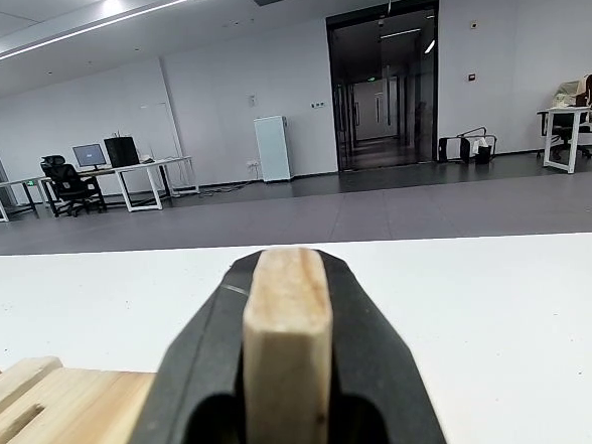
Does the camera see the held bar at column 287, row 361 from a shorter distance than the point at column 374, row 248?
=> yes
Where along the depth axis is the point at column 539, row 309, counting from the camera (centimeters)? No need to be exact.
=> 25 centimeters
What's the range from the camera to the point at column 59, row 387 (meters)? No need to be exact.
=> 0.19 meters
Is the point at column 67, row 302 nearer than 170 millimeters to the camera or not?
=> no
